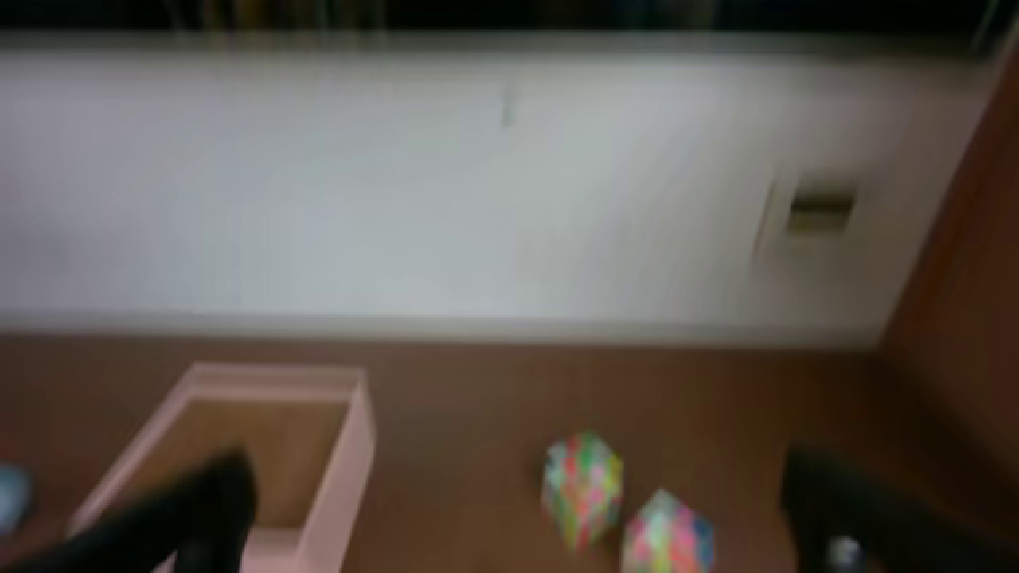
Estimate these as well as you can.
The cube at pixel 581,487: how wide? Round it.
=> The true width of the cube at pixel 581,487 is 0.09m.
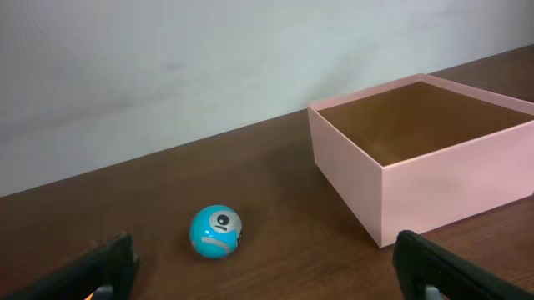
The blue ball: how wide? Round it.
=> The true width of the blue ball is 0.06m.
